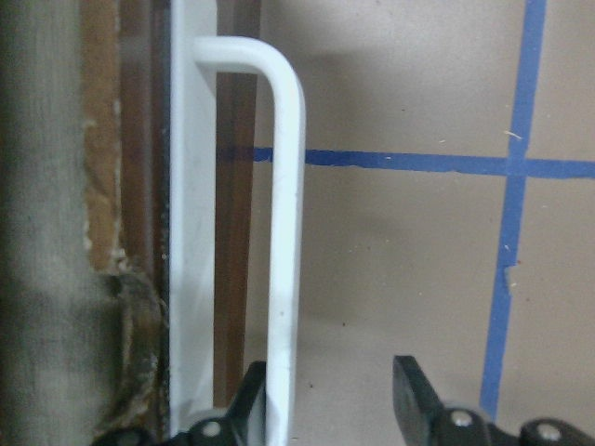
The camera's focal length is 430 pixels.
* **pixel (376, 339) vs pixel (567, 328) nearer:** pixel (567, 328)
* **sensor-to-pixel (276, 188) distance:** 13cm
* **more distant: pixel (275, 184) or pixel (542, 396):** pixel (542, 396)
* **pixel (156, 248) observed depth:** 12cm
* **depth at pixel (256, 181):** 29cm
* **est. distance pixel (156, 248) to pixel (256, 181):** 17cm
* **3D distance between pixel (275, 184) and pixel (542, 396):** 21cm
